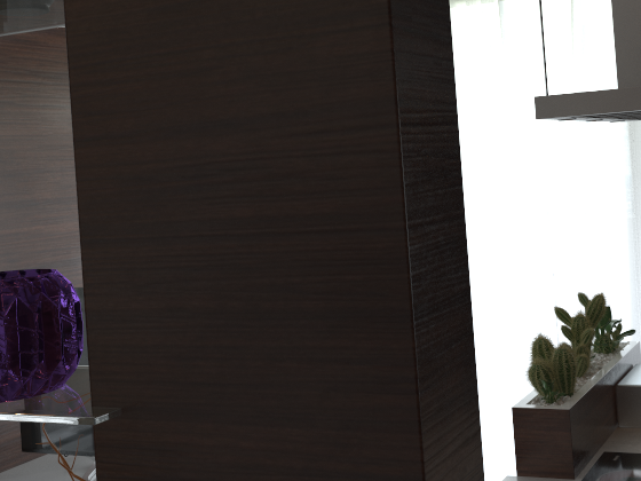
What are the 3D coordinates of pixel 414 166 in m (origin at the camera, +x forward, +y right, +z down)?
(0.68, 0.06, -0.05)

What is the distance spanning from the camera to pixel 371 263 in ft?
2.22

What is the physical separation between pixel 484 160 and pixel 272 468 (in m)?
4.20

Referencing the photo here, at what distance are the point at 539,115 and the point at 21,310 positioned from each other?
6.46ft

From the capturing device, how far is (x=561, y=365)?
3.06 metres

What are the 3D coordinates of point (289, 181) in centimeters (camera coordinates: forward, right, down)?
(70, -2, -4)

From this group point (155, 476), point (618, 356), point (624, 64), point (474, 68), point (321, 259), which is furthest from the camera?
point (474, 68)

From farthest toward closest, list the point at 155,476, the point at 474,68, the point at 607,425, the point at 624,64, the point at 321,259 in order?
1. the point at 474,68
2. the point at 607,425
3. the point at 624,64
4. the point at 155,476
5. the point at 321,259

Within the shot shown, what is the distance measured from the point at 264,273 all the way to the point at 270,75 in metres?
0.14

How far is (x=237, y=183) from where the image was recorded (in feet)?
2.37

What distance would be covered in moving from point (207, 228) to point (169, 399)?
131 mm

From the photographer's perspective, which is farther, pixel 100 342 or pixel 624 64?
pixel 624 64

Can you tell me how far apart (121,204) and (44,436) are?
3982 mm

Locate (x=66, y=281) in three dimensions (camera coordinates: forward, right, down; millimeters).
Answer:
(907, -218, 34)

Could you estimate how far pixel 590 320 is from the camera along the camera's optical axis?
3.41 metres

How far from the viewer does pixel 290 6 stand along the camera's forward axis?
0.69 metres

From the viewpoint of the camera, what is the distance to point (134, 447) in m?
0.79

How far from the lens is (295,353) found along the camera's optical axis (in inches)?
28.0

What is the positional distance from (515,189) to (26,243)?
228 centimetres

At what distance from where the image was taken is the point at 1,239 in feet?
15.2

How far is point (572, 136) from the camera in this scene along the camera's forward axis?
4.64m

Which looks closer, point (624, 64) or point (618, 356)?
point (624, 64)

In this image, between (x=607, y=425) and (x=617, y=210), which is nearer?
(x=607, y=425)
